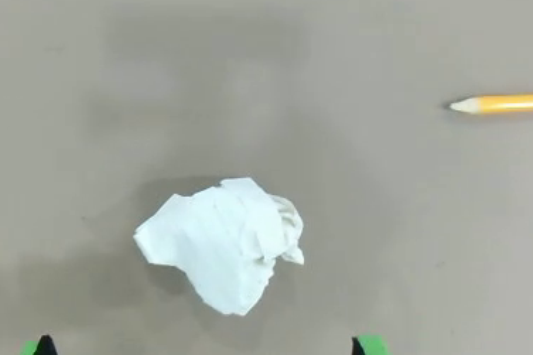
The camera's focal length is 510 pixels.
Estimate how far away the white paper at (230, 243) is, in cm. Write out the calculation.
Physical span ~ 4.4 cm
Endpoints: (187, 196), (267, 284)
Span in the image = sqrt((267 - 187)**2 + (284 - 196)**2) = 119 px
Depth = focal length * physical span / span in the image = 510 * 4.4 / 119 = 18.9 cm
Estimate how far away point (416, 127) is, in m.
0.213
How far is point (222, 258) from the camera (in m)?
0.182
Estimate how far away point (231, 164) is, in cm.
20.9
